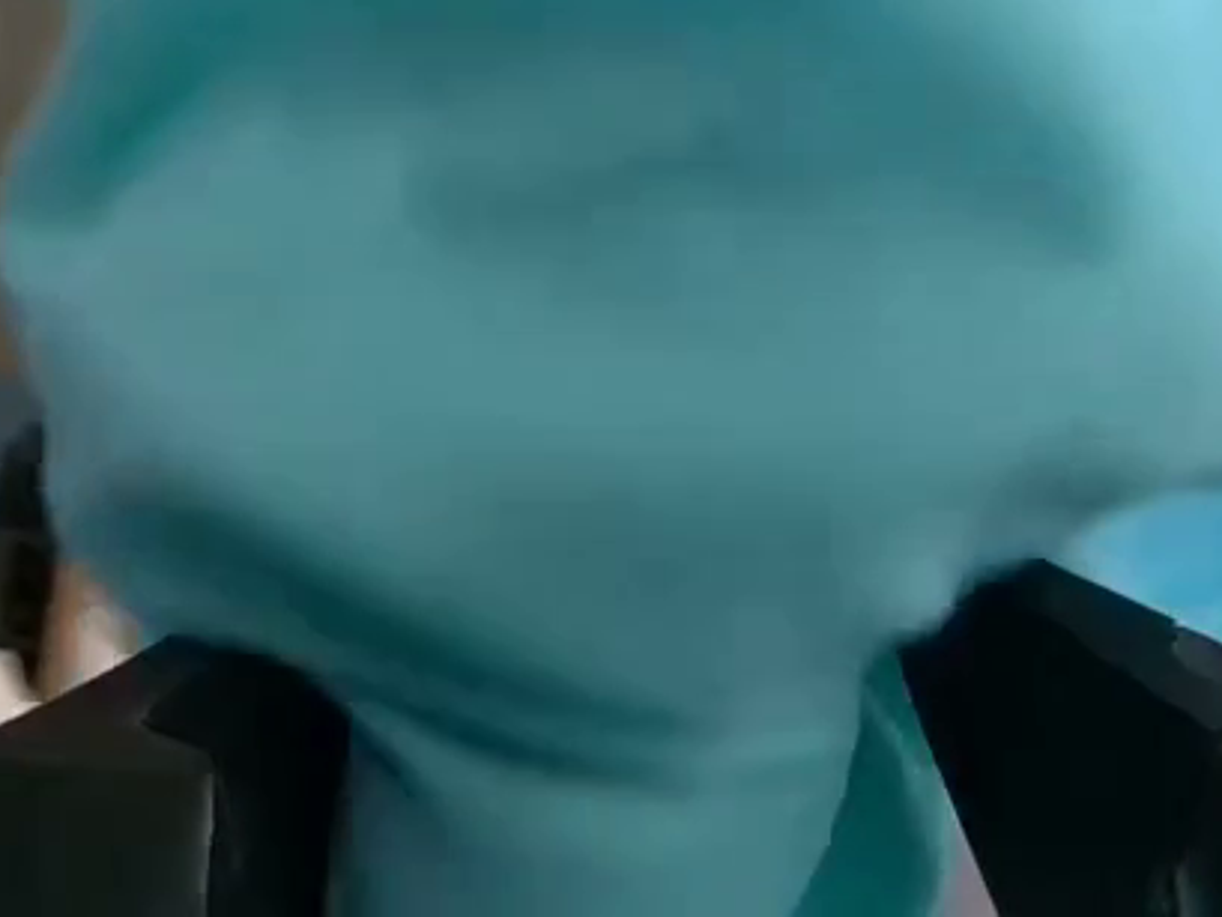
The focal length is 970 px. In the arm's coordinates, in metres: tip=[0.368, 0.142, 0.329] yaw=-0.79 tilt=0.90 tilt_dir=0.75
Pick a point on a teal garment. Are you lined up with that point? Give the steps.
Teal garment: at (605, 709)
Spot straight below the gripper: (644, 549)
Gap right in the image: about -0.008 m
Gap up in the image: about -0.023 m
Image right, in the arm's axes = (cos(yaw), sin(yaw)) = (cos(-0.79), sin(-0.79)) = (0.704, -0.710)
Image up, in the arm's axes = (-sin(yaw), cos(yaw)) = (0.710, 0.704)
Move = gap right * image right + gap up * image up = -0.008 * (0.704, -0.710) + (-0.023) * (0.710, 0.704) = (-0.022, -0.011) m
Target = tip + move = (0.368, 0.142) + (-0.022, -0.011) = (0.346, 0.131) m
Length of the move = sqrt((-0.022)^2 + (-0.011)^2) = 0.025 m
Lined up (within 0.02 m)? 0.025 >= 0.02, so no
